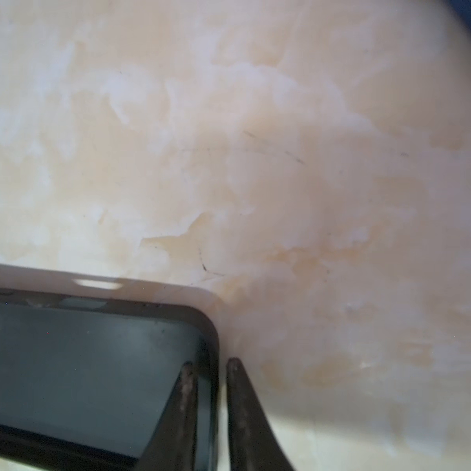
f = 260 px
(1) Left or right of the claw is the black phone case near [57, 367]?
Solution: left
